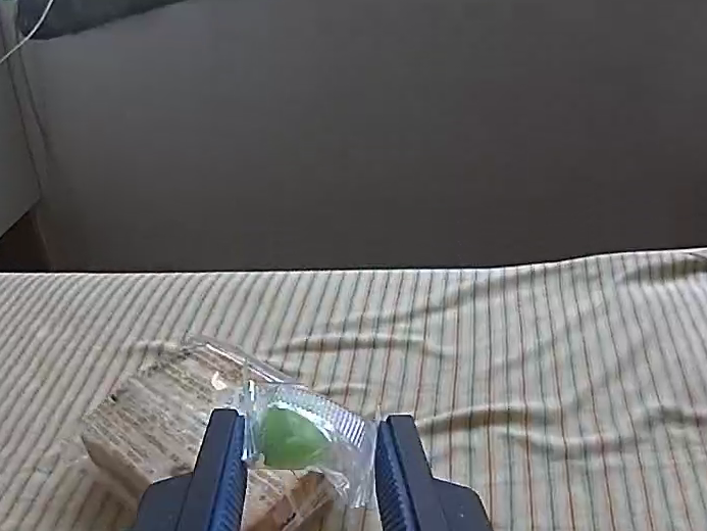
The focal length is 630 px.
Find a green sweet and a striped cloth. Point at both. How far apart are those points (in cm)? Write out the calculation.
Green sweet: pixel (291, 439), depth ≈ 12.5 cm
Striped cloth: pixel (643, 417), depth ≈ 27.4 cm
Difference in the image plane ≈ 17.6 cm
Depth difference = 27.4 - 12.5 = 14.9 cm
Total distance = sqrt(difference in the image plane^2 + depth difference^2) = sqrt(17.6^2 + 14.9^2) = 23.1 cm
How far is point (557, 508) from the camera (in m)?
0.240
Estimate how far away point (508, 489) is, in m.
0.253
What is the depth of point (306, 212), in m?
0.832
